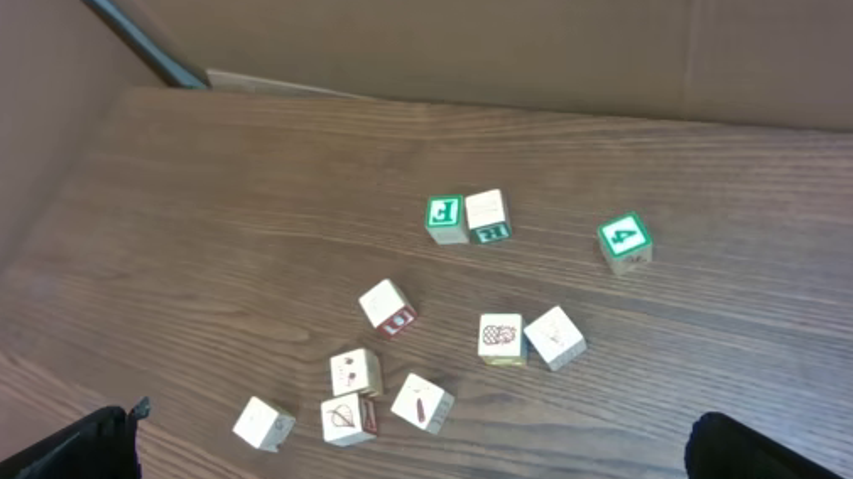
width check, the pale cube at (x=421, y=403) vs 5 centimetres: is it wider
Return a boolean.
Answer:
False
